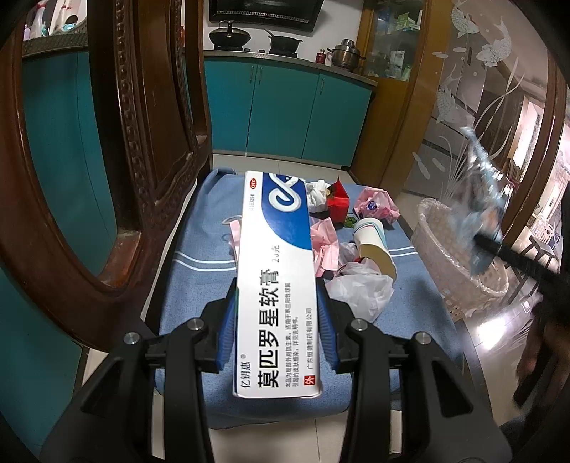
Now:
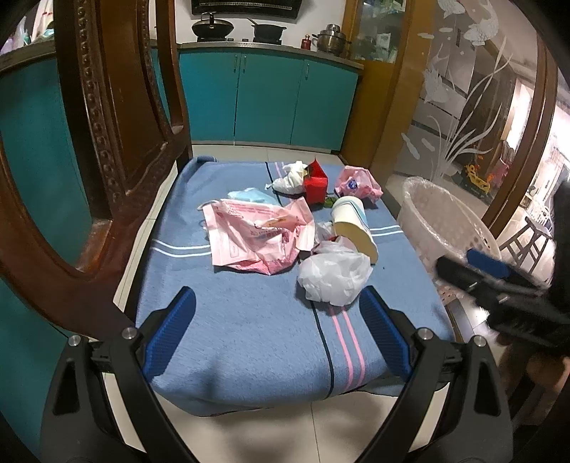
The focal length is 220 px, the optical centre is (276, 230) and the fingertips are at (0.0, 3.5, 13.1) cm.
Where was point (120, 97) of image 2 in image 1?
[152, 101]
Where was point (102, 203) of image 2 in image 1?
[130, 212]
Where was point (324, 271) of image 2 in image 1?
[351, 291]
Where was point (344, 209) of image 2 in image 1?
[367, 231]
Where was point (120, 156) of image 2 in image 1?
[150, 163]
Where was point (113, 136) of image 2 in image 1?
[144, 141]
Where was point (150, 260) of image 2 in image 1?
[173, 273]
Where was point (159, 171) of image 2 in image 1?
[184, 182]
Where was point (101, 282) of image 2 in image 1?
[130, 297]
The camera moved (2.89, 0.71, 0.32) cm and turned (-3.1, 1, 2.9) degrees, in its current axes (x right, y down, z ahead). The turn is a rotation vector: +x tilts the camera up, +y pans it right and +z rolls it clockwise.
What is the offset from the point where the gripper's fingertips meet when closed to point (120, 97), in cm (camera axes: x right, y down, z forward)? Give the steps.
Match in image 1: (152, 101)
Lens distortion: too large to triangulate
Depth by eye ≈ 15.2 cm
Right of the camera ≈ -16.2 cm
Down from the camera ≈ -13.7 cm
Offset = (right, down, depth) - fingertips = (-16.2, -13.7, 15.2) - (0.0, 3.5, 13.1) = (-16.2, -17.2, 2.1) cm
Between the fingers? no
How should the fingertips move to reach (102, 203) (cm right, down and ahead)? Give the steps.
Match in image 1: (130, 212)
Lens distortion: too large to triangulate
Depth by eye ≈ 14.7 cm
Right of the camera ≈ -15.3 cm
Down from the camera ≈ -2.4 cm
Offset = (right, down, depth) - fingertips = (-15.3, -2.4, 14.7) - (0.0, 3.5, 13.1) = (-15.3, -5.9, 1.6) cm
Between the fingers? no
